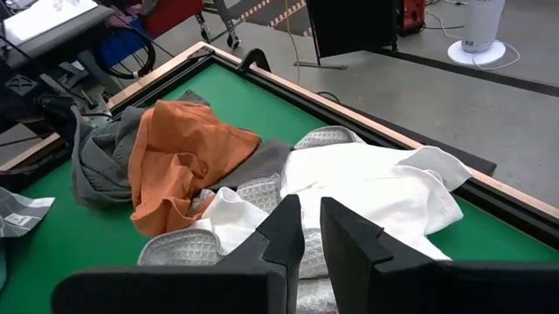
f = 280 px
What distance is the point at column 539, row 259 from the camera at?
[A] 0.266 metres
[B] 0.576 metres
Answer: A
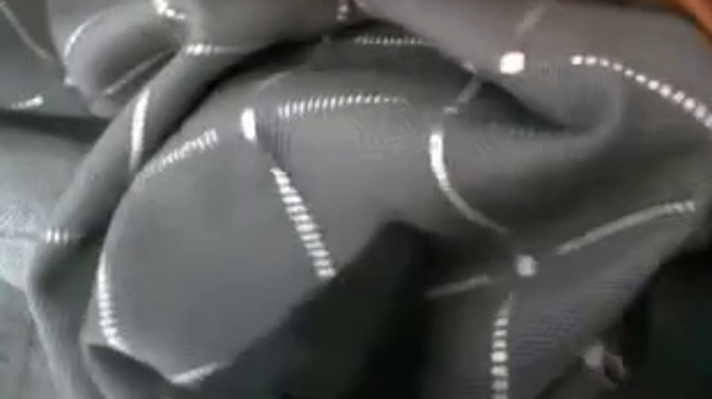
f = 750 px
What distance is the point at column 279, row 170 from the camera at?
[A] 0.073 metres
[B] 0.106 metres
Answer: B
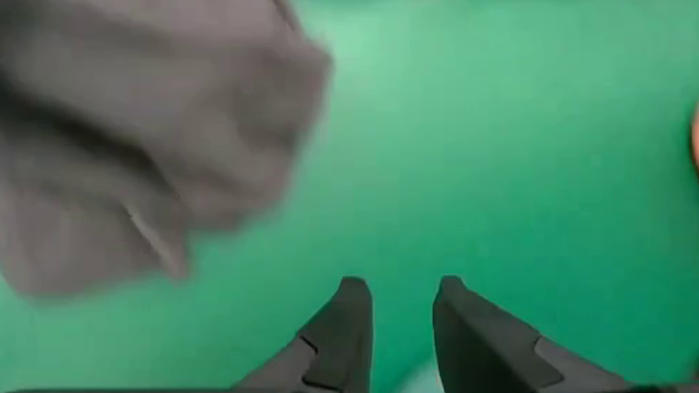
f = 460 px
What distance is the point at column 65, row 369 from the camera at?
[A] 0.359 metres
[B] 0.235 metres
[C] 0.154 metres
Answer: B
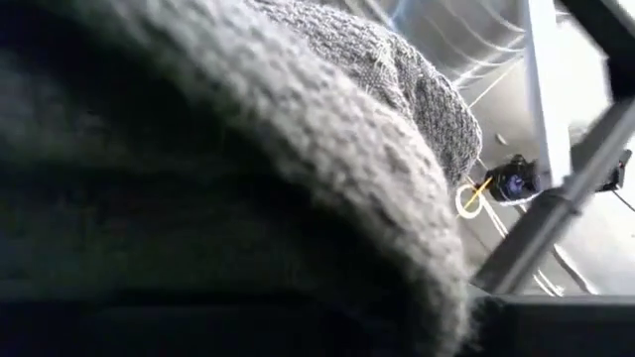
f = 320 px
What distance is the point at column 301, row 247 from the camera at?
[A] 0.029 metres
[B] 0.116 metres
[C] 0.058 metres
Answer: C
